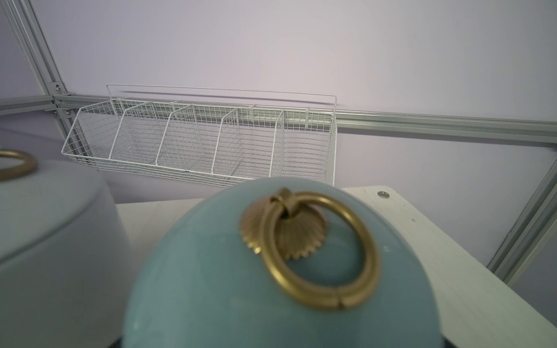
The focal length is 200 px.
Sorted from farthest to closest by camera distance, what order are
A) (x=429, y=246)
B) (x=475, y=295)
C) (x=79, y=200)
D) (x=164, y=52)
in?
(x=164, y=52), (x=429, y=246), (x=475, y=295), (x=79, y=200)

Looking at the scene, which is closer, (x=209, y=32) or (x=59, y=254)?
(x=59, y=254)

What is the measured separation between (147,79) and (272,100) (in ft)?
0.995

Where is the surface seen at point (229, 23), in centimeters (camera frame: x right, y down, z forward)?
(-9.8, -26.3, 37.8)

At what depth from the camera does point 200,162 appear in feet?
1.715

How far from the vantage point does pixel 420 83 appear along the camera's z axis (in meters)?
0.352

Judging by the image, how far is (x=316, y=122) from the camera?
1.318 feet

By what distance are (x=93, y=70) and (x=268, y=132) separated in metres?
0.456

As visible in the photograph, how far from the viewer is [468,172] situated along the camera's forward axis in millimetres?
402

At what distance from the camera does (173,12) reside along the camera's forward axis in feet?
1.279

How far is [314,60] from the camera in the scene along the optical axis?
1.223ft

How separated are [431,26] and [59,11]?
759 mm

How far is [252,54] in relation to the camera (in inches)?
15.42

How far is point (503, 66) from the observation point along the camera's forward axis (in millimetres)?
319

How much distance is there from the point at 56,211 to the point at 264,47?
39.7cm

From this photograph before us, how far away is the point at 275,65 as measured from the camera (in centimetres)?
39.1

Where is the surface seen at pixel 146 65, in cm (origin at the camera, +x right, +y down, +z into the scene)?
(-30.6, -22.1, 44.5)

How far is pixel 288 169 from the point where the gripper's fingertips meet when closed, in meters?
0.382

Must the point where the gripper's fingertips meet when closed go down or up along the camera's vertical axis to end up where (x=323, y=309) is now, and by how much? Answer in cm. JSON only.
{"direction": "up", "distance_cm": 1.8}

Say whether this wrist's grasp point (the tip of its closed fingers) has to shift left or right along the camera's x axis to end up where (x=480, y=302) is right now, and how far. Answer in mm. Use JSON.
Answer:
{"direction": "right", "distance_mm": 123}

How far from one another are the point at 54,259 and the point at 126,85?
55.1cm

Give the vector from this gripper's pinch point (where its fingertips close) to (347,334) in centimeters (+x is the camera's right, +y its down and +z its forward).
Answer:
(1.8, -0.8, -4.2)

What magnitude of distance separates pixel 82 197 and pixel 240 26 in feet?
1.319

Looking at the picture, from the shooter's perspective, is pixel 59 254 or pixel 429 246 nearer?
pixel 59 254

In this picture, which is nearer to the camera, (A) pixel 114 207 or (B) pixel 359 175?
(A) pixel 114 207

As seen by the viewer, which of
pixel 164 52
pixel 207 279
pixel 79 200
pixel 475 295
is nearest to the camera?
pixel 207 279

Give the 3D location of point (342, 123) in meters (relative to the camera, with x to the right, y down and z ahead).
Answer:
(0.125, -0.085, 0.388)
